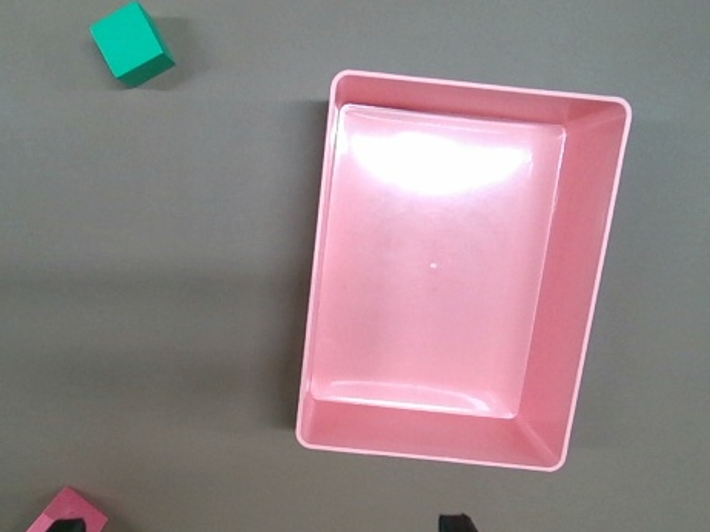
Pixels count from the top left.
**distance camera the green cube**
0.521 m

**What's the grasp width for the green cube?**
0.054 m

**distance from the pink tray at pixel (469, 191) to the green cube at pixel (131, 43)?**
0.341 m

